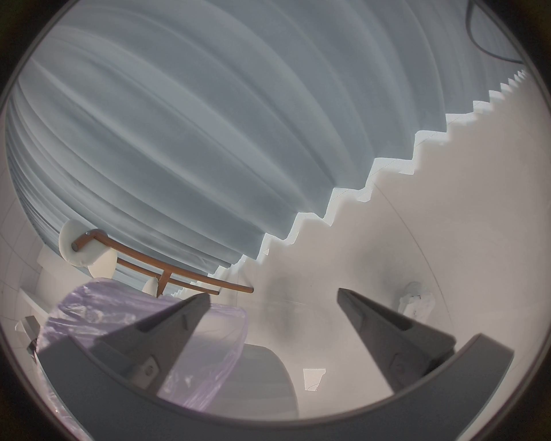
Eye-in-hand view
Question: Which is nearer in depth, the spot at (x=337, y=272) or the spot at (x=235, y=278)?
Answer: The spot at (x=337, y=272).

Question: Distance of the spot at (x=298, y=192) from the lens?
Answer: 487 mm.

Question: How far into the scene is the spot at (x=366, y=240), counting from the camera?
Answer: 426 mm.

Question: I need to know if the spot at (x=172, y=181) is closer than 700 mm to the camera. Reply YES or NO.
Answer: YES.

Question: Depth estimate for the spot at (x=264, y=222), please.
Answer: 600 mm.

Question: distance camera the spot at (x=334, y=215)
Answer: 566 mm.

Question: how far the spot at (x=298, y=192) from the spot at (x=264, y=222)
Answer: 193 mm.

